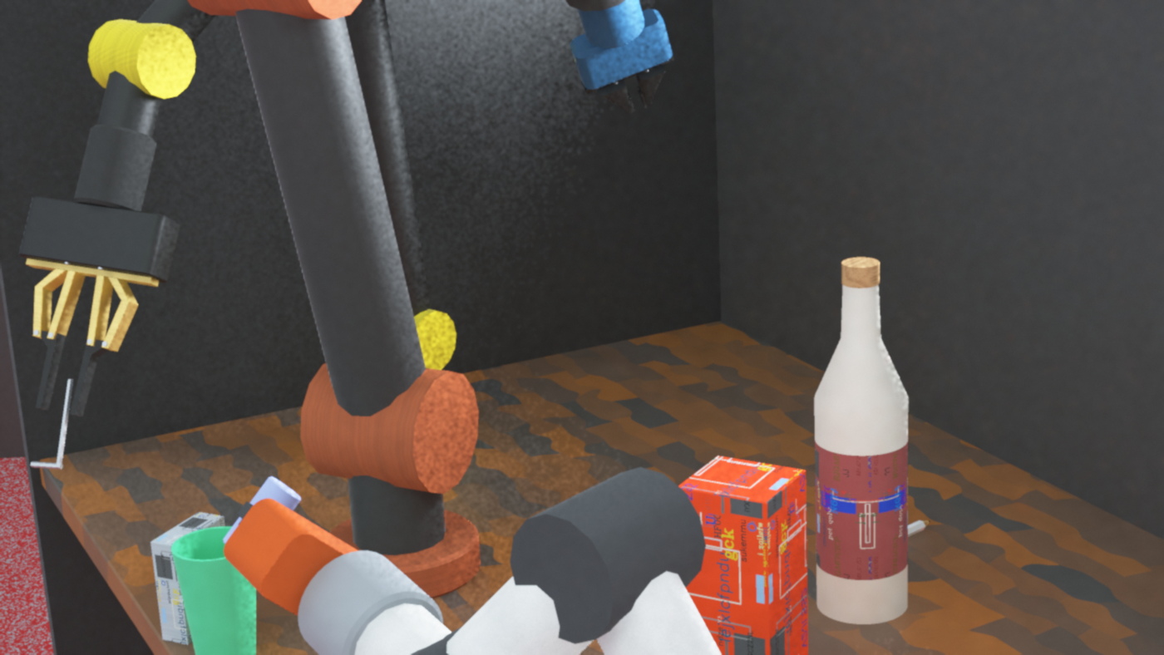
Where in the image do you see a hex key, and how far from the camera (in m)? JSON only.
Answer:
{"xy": [62, 434], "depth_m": 1.722}

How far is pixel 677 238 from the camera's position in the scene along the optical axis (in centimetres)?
237.9

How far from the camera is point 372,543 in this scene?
173.4 centimetres

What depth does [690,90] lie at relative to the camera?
233.5 centimetres

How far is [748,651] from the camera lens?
1443 millimetres

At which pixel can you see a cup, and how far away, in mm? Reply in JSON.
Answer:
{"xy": [214, 595], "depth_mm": 1582}

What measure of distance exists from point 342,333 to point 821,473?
412mm

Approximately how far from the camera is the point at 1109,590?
1.678 meters

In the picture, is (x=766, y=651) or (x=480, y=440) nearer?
(x=766, y=651)

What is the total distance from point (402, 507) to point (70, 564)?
58.6 cm

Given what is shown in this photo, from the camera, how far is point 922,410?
6.816 ft

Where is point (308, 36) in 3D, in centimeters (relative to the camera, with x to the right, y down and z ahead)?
(-21.0, -22.3, 151.9)

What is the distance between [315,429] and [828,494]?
1.458ft

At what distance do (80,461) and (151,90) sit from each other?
509 mm

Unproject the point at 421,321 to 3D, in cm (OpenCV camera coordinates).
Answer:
(-16.3, -0.6, 201.1)

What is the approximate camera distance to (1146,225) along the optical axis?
1716 mm

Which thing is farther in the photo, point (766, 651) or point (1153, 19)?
point (1153, 19)

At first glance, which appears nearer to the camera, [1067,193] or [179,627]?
[179,627]

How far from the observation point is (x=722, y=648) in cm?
145.4
